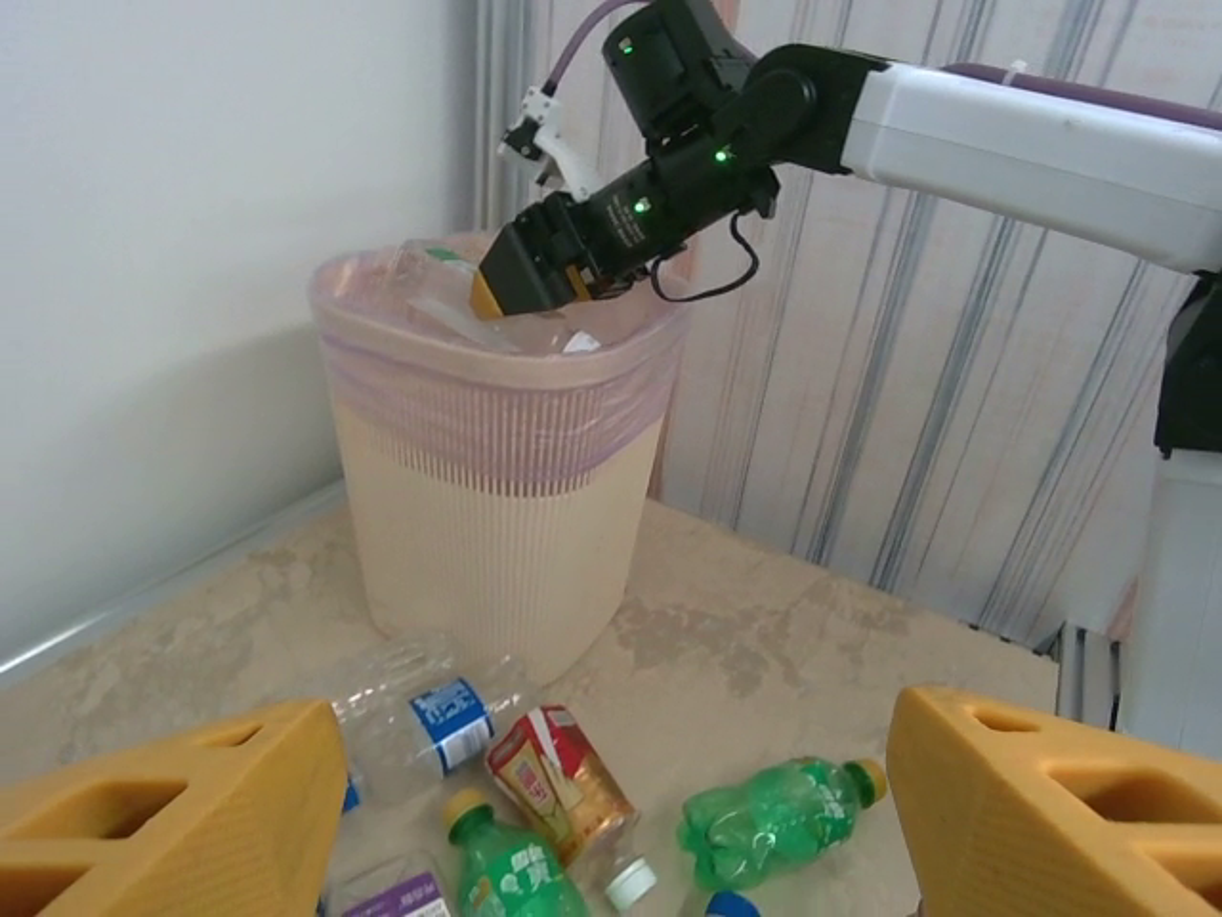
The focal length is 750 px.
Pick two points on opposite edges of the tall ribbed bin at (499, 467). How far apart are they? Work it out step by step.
Real size ≈ 22.8 cm
Edge pixels: (337, 429), (643, 495)
Apparent size = √((643 − 337)² + (495 − 429)²) = 313 px
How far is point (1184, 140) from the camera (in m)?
0.310
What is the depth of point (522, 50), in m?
0.811
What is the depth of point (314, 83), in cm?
72.1
